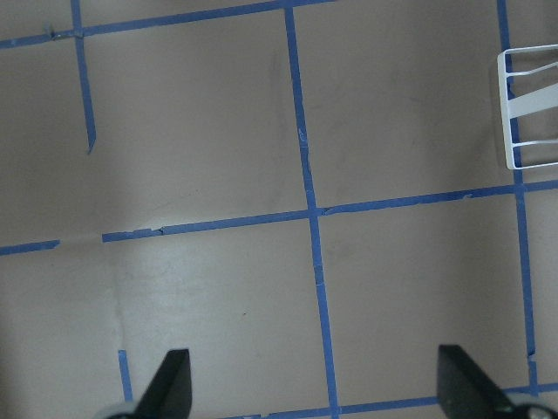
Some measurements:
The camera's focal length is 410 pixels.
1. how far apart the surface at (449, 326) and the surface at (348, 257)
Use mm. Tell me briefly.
Roughly 145 mm in a straight line.
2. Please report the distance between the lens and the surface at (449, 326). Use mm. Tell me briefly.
476 mm from the camera.
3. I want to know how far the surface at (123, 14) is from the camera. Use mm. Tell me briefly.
462 mm, roughly.
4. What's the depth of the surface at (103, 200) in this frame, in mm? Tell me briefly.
Roughly 477 mm from the viewpoint.
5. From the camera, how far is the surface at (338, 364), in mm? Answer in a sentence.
The depth is 483 mm.
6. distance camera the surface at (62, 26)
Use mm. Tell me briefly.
Looks like 465 mm.
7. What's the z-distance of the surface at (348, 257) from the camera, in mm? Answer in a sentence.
Its depth is about 474 mm.
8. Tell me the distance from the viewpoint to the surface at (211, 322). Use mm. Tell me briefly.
Roughly 483 mm from the viewpoint.
